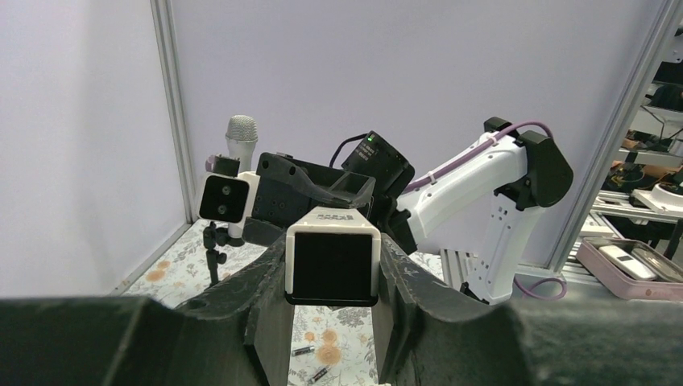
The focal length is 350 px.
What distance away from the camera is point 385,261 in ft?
0.355

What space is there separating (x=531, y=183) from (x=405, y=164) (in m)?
0.209

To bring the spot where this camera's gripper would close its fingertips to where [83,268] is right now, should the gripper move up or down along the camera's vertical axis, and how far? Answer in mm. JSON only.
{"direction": "down", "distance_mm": 125}

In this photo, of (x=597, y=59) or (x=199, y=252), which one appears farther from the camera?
(x=199, y=252)

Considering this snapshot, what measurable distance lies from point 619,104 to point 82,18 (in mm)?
1055

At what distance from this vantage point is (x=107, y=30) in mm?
663

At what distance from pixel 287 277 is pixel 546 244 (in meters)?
0.974

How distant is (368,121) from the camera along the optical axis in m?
0.837

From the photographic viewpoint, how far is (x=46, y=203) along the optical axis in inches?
23.07

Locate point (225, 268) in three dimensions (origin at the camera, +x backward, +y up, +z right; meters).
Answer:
(-0.841, -0.176, -0.287)

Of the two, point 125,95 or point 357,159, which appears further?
point 125,95

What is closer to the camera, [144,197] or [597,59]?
[597,59]

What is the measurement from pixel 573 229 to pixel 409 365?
962 mm

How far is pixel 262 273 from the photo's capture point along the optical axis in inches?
3.74

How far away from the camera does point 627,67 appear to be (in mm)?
696

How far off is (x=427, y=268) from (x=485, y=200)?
22.8 centimetres

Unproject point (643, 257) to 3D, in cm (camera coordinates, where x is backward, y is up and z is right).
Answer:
(-91.5, -16.3, 80.3)

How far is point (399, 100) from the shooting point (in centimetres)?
80.1

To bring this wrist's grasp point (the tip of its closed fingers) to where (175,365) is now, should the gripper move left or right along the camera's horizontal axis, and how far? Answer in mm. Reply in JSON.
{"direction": "left", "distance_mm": 19}

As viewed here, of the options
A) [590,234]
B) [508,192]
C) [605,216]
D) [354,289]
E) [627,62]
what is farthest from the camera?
[605,216]

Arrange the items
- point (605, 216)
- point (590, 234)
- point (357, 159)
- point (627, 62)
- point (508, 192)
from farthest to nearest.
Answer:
point (605, 216) > point (590, 234) > point (627, 62) > point (508, 192) > point (357, 159)

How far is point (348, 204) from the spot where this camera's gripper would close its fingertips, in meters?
0.072

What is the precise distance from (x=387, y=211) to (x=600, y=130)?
656mm

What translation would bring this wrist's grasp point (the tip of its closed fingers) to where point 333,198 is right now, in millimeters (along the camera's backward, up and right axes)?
(-81, 18, -4)

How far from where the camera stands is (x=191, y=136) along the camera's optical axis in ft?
3.066

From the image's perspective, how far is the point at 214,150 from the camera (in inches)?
37.13

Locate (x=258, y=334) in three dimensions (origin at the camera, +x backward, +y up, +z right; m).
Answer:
(-0.070, -0.028, -0.017)
